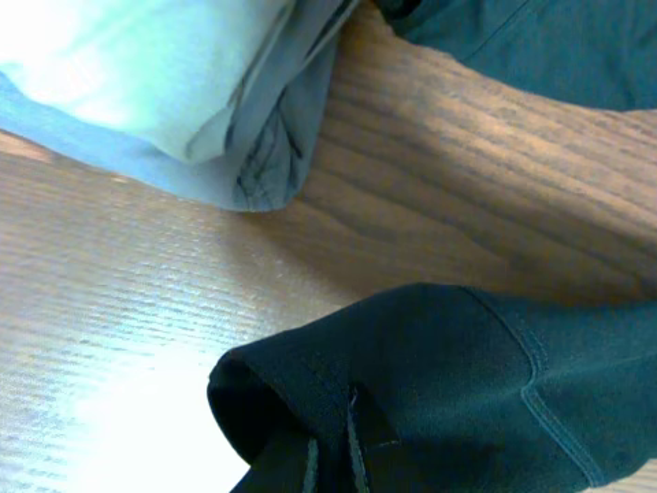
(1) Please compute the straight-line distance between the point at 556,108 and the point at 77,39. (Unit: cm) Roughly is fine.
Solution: They're about 22 cm apart.
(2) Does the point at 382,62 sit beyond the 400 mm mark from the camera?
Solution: no
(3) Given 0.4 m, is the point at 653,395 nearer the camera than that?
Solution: yes
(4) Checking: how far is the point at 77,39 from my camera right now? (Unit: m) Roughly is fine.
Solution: About 0.14 m from the camera.
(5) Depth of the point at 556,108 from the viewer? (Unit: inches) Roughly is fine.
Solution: Approximately 9 in.
